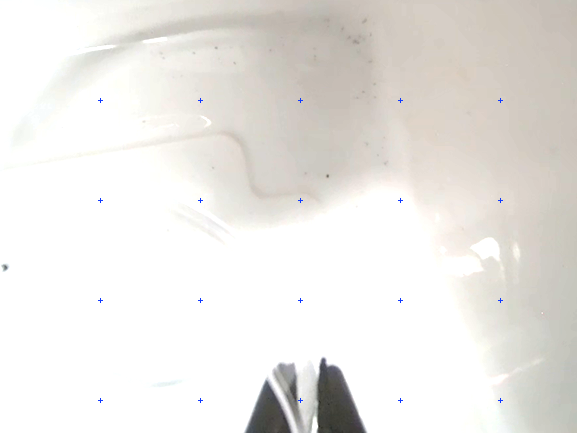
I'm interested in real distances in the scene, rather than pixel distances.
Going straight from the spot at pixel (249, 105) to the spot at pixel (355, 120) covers 0.03m.
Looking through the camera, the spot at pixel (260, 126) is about 0.13m away.
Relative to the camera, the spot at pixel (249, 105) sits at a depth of 0.12m.
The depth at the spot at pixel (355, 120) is 0.13m.
